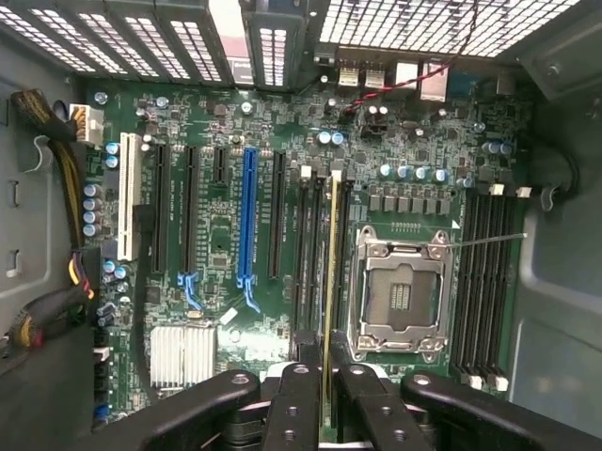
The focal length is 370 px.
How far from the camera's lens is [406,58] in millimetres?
234

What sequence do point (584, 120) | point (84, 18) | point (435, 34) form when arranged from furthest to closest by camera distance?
point (584, 120) > point (435, 34) > point (84, 18)

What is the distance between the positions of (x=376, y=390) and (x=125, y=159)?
219mm

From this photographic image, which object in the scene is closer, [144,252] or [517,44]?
[517,44]

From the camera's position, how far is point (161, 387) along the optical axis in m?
0.266

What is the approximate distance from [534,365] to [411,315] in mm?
92

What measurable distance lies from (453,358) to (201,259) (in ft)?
0.667

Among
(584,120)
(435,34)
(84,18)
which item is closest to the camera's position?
(84,18)

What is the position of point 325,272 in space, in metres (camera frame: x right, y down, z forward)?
(0.019, 0.031, 0.271)

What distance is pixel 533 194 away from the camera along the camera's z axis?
27.2 cm

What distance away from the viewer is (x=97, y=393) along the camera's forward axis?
0.263 meters

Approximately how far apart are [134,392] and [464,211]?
279 mm

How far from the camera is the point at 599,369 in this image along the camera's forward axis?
212 millimetres

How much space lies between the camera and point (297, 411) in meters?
0.085

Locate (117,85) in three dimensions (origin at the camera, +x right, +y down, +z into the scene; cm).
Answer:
(-12.7, -10.0, 25.4)

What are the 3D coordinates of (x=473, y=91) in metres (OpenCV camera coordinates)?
(0.126, -0.101, 0.267)

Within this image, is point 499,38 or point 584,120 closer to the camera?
point 499,38

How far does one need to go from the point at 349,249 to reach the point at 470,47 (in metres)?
0.150

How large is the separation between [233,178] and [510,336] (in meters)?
0.244

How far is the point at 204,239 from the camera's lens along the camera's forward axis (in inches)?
10.47

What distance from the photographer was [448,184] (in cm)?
27.4

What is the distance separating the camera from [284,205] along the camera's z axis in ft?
0.874
